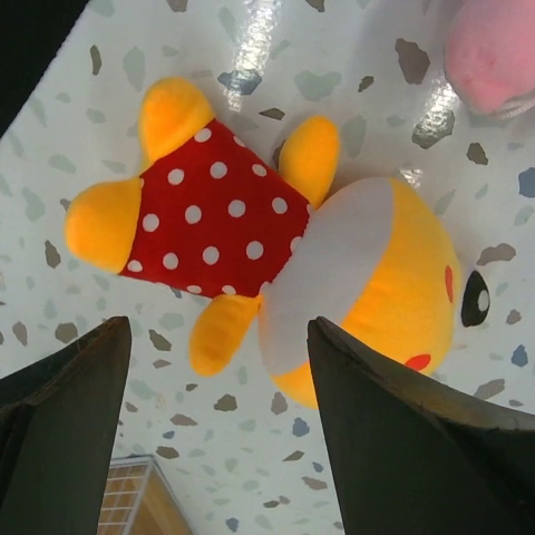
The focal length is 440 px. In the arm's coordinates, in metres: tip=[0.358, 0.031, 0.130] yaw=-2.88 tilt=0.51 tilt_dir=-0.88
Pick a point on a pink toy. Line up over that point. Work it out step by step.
Pink toy: pixel (506, 45)
Going straight down, the gripper lands at: (245, 267)
Gap right in the picture: about 0.083 m
Gap up in the picture: about 0.089 m
Picture right, in the arm's axes = (cos(yaw), sin(yaw)) = (cos(-2.88), sin(-2.88)) = (-0.966, -0.259)
Picture up, in the arm's axes = (-sin(yaw), cos(yaw)) = (0.259, -0.966)
Move = gap right * picture right + gap up * picture up = 0.083 * (-0.966, -0.259) + 0.089 * (0.259, -0.966) = (-0.057, -0.107) m
Target = tip + move = (0.358, 0.031) + (-0.057, -0.107) = (0.301, -0.076) m
Distance to move = sqrt((-0.057)^2 + (-0.107)^2) = 0.121 m
Lined up already (within 0.02 m)? 0.121 >= 0.02, so no
